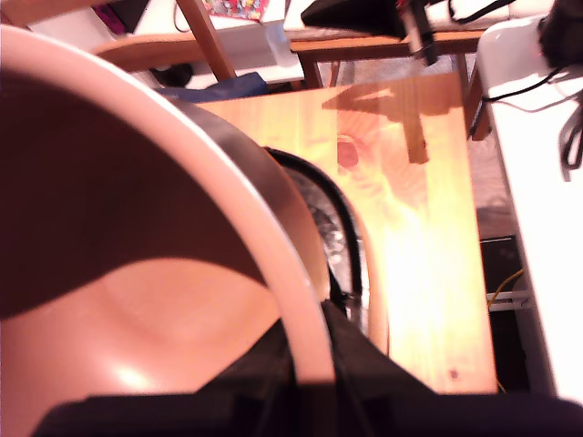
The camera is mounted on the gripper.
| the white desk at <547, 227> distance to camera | 40.5 centimeters. |
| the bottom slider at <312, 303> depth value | No bottom slider in view. |
